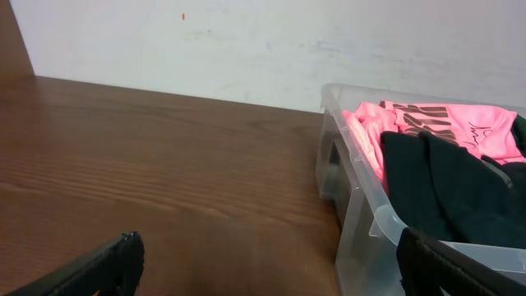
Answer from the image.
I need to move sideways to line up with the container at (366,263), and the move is 8.5cm to the right.
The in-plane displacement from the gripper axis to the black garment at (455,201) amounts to 15.5cm to the right and 5.9cm down.
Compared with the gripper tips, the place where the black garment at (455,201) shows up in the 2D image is higher.
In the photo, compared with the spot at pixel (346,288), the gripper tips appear higher.
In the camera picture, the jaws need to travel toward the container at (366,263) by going down.
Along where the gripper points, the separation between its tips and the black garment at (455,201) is 10.2cm.
